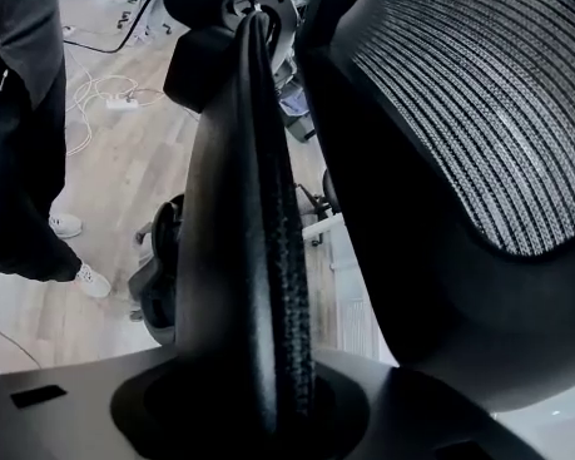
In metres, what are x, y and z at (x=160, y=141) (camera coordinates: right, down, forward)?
(-0.753, -0.578, 0.956)

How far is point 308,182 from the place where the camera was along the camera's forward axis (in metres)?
2.13

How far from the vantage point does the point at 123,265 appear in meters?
0.64

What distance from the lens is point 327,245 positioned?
6.595 ft

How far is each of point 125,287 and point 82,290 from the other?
0.639 ft

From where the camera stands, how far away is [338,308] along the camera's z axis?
71.98 inches

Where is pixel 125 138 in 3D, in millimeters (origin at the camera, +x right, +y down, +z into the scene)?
(-892, -562, 791)

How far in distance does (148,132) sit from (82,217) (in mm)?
666

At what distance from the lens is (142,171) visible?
32.39 inches

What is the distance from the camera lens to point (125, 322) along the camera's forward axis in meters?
0.56

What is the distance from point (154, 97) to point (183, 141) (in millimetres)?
449

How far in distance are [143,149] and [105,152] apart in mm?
216

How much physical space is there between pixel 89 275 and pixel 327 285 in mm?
1849

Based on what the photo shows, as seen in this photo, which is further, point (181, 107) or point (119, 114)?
point (181, 107)

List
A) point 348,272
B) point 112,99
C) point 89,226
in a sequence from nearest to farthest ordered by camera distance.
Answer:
point 89,226 < point 112,99 < point 348,272

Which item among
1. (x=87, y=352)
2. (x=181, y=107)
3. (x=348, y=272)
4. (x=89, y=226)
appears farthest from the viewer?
(x=348, y=272)

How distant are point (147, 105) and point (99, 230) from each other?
0.93m

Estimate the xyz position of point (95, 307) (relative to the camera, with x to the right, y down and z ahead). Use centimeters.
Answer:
(-77.1, 31.3, 48.5)

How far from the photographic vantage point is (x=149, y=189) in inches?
32.68

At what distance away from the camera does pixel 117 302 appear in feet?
1.84

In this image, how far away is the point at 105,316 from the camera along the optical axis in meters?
0.50

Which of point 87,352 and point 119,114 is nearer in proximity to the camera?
point 87,352

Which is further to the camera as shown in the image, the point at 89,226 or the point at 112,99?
the point at 112,99
